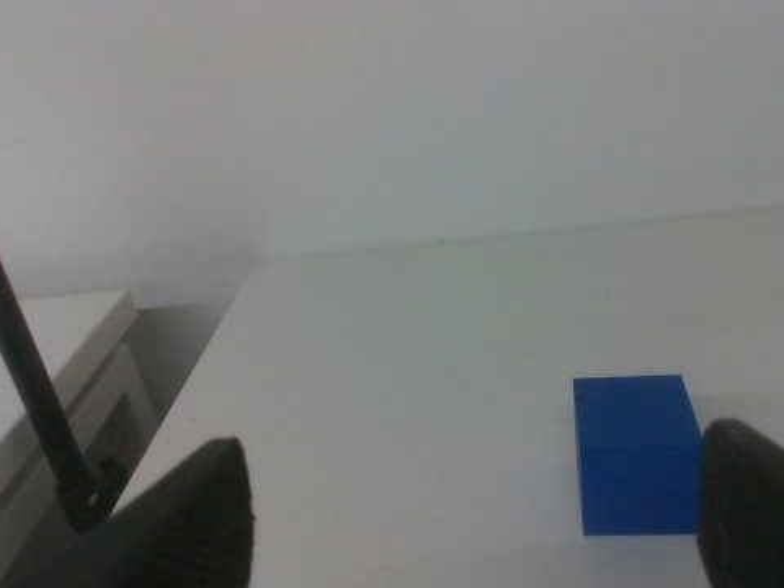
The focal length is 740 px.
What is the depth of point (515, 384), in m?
0.45
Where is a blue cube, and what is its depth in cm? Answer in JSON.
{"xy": [637, 453], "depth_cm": 30.5}
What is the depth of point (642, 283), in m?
0.54
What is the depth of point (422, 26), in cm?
56.8
